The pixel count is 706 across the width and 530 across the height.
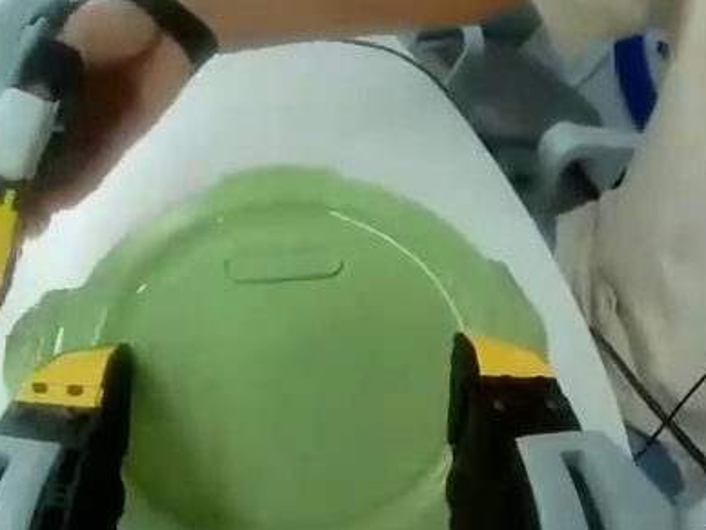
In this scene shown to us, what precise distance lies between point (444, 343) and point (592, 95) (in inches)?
45.94

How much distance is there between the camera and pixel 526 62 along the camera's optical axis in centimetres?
106.4

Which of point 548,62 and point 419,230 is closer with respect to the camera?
point 419,230

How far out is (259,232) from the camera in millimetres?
148

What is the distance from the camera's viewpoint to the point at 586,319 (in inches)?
14.20

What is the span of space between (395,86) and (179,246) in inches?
12.02

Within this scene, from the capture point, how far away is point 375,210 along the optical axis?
15.9 centimetres

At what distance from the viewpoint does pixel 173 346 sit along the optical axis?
0.399 ft

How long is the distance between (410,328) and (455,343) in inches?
0.74

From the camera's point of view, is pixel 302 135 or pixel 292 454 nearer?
pixel 292 454

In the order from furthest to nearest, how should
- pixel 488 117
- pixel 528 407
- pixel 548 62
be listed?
pixel 548 62 > pixel 488 117 > pixel 528 407

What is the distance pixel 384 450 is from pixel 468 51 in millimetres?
807

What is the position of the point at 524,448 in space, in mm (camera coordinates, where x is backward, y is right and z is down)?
(-73, 40, 42)

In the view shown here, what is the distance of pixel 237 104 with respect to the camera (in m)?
0.319

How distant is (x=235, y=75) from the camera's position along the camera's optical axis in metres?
0.353

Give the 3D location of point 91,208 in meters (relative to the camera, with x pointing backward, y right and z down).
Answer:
(-0.229, -0.186, -0.035)

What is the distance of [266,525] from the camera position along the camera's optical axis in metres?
0.099
